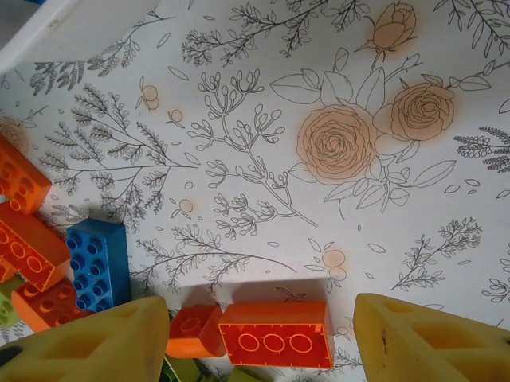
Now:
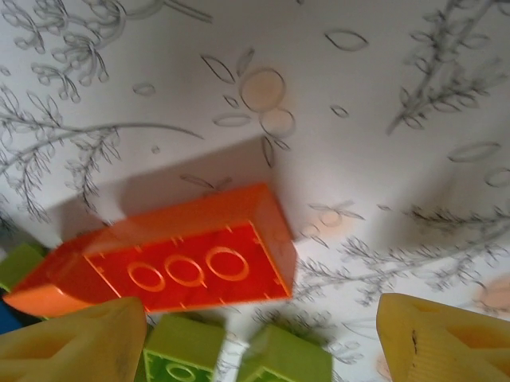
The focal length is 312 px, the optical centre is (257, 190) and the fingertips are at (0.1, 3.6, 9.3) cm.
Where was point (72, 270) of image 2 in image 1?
[206, 331]
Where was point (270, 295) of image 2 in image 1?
[321, 366]
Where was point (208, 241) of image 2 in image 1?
[293, 328]
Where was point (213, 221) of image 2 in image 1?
[300, 318]
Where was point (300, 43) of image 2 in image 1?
[356, 244]
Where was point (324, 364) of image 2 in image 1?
out of view
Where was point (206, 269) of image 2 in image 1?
[287, 344]
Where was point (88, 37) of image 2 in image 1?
[254, 217]
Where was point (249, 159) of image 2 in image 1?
[317, 287]
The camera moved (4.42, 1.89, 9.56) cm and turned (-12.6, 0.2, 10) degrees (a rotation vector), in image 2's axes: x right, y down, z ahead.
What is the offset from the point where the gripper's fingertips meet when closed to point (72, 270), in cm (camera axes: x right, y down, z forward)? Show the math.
Same point in image 1: (206, 331)
Lens distortion: small
Without the rotation = (206, 331) rotated by (12.6, -0.2, -10) degrees = (226, 261)
Shift in x = 226 - 72 = 154 px
Pixels from centre = 226 - 257 = -31 px
Depth = (focal length · move right - pixels from centre · move ahead) / shift = (312 · 4.42 - (-31) · 9.56) / 154 = (1379.04 - (-296.36)) / 154 = 1675.4 / 154 = 10.9 cm
Right of the camera = (x - centre x) · depth / focal length = (72 - 257) · 10.9 / 312 = -6.5 cm
Down from the camera = (y - centre y) · depth / focal length = (270 - 190) · 10.9 / 312 = 2.8 cm
From the fingertips = (right, down, depth) - fingertips = (-6.5, 2.8, 10.9) - (0.1, 3.6, 9.3) = (-6.6, -0.8, 1.6) cm
Would closing now pinch that exact spot? no
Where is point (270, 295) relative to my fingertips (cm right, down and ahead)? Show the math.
Same point in image 1: (321, 366)
Lens distortion: small
Without the rotation = (321, 366) rotated by (12.6, -0.2, -10) degrees = (336, 273)
Shift in x = 336 - 270 = 66 px
Pixels from centre = 336 - 257 = 79 px
Depth = (focal length · move right - pixels from centre · move ahead) / shift = (312 · 4.42 - 79 · 9.56) / 66 = (1379.04 - 755.24) / 66 = 623.8 / 66 = 9.5 cm
Right of the camera = (x - centre x) · depth / focal length = (270 - 257) · 9.5 / 312 = 0.4 cm
Down from the camera = (y - centre y) · depth / focal length = (295 - 190) · 9.5 / 312 = 3.2 cm
From the fingertips = (right, down, depth) - fingertips = (0.4, 3.2, 9.5) - (0.1, 3.6, 9.3) = (0.3, -0.4, 0.2) cm
Would closing now pinch that exact spot? yes
